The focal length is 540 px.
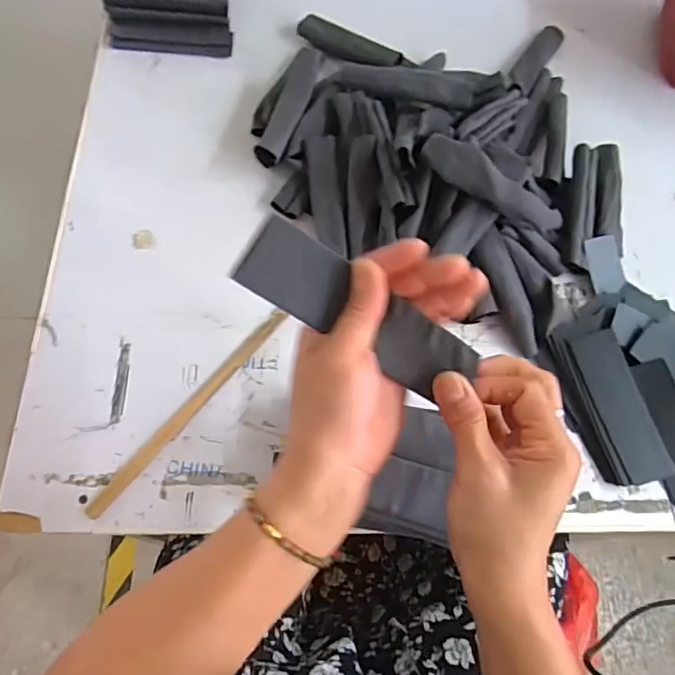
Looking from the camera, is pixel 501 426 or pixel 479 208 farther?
pixel 479 208

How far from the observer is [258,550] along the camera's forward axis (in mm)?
294

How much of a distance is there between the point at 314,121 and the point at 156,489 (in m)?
0.431

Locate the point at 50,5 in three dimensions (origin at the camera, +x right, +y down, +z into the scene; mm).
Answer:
(-1118, -1293, 2121)

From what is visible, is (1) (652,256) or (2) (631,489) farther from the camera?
(1) (652,256)

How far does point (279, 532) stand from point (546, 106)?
2.078ft

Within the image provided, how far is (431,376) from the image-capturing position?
0.320 meters

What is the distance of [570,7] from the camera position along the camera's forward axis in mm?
775

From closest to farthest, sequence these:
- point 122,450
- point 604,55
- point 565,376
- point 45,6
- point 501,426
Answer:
point 501,426 → point 122,450 → point 565,376 → point 604,55 → point 45,6

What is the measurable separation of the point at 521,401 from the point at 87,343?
42.1cm

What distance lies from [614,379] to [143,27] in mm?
706

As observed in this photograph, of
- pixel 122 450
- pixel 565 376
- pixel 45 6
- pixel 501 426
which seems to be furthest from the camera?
pixel 45 6

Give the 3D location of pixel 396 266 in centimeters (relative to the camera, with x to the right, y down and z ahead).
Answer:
(3.3, -4.0, 30.6)

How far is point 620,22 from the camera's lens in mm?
771

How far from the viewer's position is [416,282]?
0.305 meters

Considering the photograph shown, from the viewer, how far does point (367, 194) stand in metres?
0.581

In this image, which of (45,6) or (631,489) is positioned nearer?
(631,489)

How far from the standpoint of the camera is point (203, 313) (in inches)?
22.15

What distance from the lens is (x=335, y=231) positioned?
0.583 m

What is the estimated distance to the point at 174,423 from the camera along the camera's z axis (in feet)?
1.688

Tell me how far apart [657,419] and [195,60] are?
687 mm

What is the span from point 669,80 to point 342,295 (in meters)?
0.718

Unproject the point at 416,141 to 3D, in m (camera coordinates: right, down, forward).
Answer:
(0.079, -0.195, 0.541)
